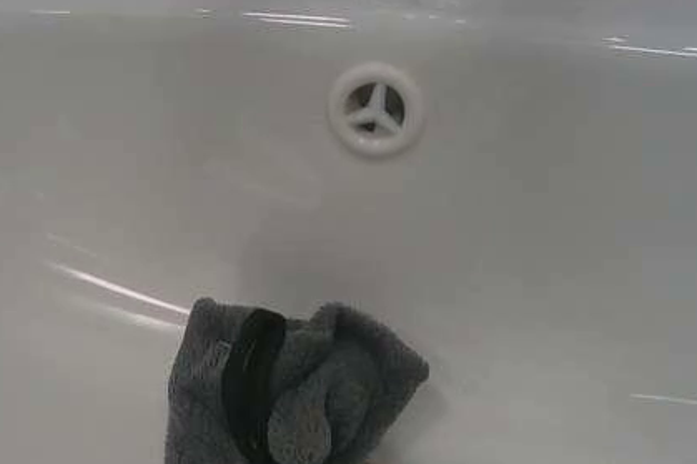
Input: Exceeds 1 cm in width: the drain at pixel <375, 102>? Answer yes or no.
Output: Yes
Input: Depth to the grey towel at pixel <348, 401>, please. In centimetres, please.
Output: The depth is 18.6 cm.
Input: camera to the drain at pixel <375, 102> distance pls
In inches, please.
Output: 7.1 in or so.
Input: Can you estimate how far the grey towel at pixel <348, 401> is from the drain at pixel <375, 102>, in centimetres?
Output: Around 8.6 cm, point to point.
